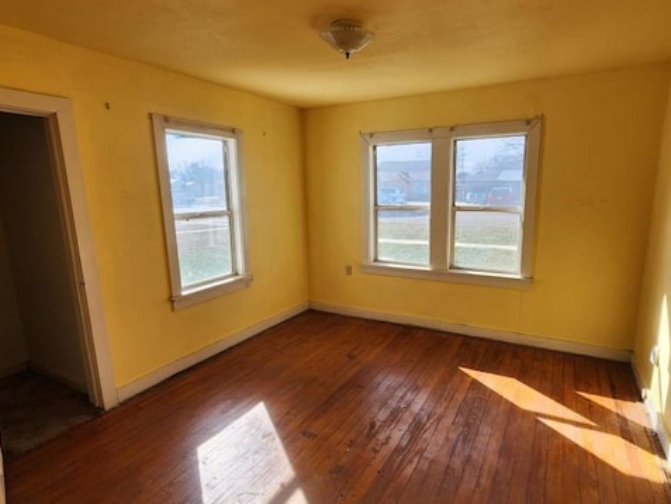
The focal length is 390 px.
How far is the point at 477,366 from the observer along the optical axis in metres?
3.25

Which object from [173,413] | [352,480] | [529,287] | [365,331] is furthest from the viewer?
[365,331]

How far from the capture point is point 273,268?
436 centimetres

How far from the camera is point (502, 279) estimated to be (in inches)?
142

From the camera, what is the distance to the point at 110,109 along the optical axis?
109 inches

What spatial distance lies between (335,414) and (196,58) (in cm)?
262

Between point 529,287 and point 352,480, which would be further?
point 529,287

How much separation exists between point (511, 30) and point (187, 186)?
266 centimetres

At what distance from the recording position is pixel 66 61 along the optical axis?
8.25 feet

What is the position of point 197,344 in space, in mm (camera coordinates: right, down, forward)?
(-1207, 821, 3531)

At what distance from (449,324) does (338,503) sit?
245 cm

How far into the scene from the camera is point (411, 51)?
99.8 inches

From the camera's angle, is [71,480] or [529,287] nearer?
[71,480]

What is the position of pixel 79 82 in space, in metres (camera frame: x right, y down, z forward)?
(-1.60, -1.07, 2.59)

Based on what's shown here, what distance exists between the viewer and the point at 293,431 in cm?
251

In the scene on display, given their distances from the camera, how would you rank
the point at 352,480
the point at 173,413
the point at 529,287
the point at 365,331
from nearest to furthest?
the point at 352,480 < the point at 173,413 < the point at 529,287 < the point at 365,331

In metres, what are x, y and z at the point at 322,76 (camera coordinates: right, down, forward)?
(-0.09, -1.41, 3.15)

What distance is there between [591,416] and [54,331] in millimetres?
4086

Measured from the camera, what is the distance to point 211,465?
2256 millimetres

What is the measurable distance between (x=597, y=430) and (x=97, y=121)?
3823mm

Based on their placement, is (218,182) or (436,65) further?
(218,182)

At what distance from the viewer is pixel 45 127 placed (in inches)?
101

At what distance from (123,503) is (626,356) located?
378 centimetres
